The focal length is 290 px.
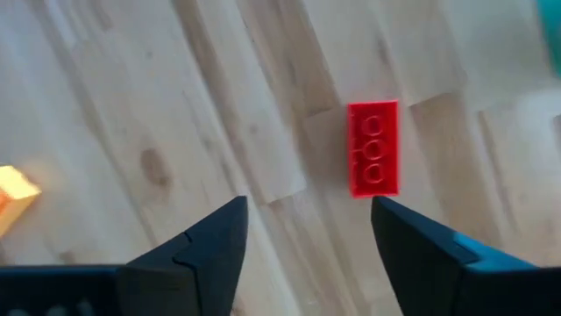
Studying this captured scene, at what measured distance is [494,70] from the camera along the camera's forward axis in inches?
7.82

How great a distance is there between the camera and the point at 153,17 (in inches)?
8.18

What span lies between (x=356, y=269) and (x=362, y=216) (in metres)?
0.044

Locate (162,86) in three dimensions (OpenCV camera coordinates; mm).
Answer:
(-94, -55, 215)

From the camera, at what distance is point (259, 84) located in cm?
21.0

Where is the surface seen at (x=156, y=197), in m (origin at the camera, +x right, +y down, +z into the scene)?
(-0.104, 0.031, 0.227)

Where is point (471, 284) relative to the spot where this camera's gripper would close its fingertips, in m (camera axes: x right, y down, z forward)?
(0.027, 0.007, -0.052)

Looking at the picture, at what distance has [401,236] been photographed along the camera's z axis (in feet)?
0.273

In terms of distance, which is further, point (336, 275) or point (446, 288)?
point (336, 275)

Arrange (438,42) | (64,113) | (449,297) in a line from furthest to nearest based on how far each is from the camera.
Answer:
1. (64,113)
2. (438,42)
3. (449,297)

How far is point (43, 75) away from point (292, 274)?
0.819 ft

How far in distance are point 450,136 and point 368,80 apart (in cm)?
7.3

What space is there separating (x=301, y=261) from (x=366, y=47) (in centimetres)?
16.9

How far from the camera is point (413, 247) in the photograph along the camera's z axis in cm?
7.7

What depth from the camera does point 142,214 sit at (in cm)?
23.0

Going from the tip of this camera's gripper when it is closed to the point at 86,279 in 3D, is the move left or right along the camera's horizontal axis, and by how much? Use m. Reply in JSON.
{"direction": "left", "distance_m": 0.036}

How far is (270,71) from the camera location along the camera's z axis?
0.208 m

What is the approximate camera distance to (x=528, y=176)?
0.681ft

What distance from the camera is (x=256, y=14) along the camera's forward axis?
0.203m

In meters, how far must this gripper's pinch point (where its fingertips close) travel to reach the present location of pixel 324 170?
0.109

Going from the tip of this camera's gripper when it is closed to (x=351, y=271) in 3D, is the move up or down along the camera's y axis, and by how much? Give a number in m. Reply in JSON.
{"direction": "down", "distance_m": 0.071}

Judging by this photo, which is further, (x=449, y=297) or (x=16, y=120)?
(x=16, y=120)

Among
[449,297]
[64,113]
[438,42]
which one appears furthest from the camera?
[64,113]

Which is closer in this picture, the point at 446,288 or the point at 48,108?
the point at 446,288

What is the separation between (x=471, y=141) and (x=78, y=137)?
301 mm

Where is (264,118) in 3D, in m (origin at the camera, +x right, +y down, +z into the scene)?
(-0.016, -0.030, 0.213)

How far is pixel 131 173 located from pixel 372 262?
0.204 metres
